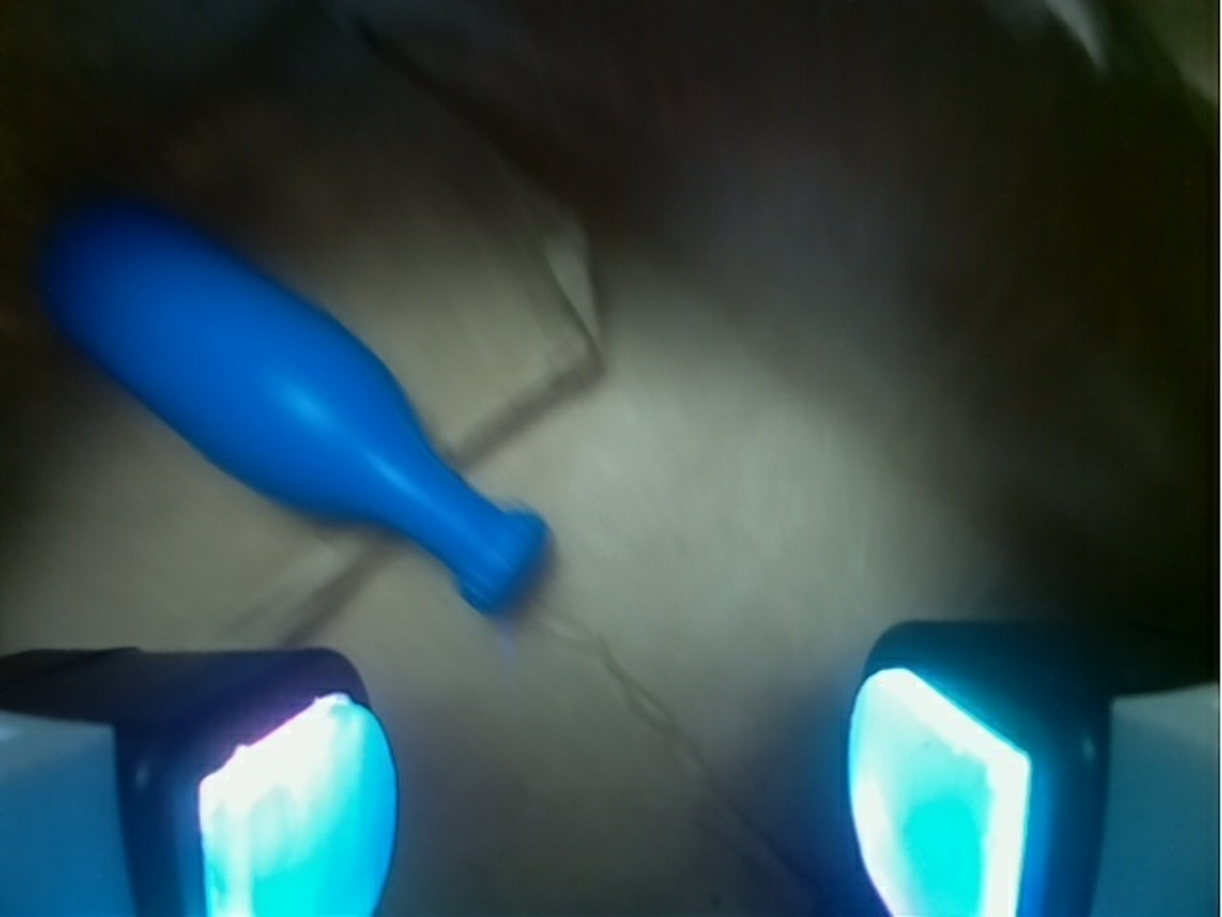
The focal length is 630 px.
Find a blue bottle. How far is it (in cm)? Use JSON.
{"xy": [264, 383], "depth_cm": 10.3}
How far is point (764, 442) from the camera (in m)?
0.119
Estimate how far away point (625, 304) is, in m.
0.126
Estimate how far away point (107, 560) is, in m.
0.131
